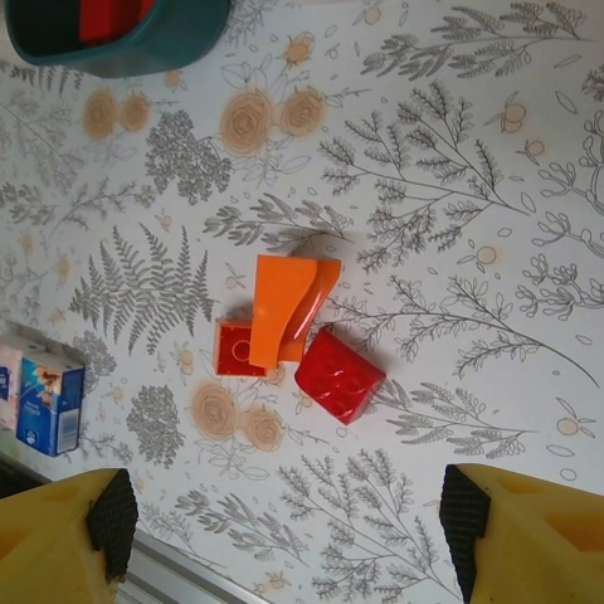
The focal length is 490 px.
**Question:** Cutting the photo along a vertical line between the packet at pixel (35,393) and the red square at pixel (337,373), which half, left or right, would the red square at pixel (337,373) end up in?
**Answer:** right

**Question:** For a narrow frame that holds only half the photo, right or left, which half should go in so the part of the cloth at pixel (506,188) is excluded?
**Answer:** left

**Question:** If the red square at pixel (337,373) slides left in the image, does the sideways gap between it and the orange square at pixel (234,349) get smaller?
**Answer:** yes

**Question:** A lid slides in horizontally and hides the orange square at pixel (234,349) only after hiding the packet at pixel (35,393). From which side of the image does it enter: left or right?
**Answer:** left

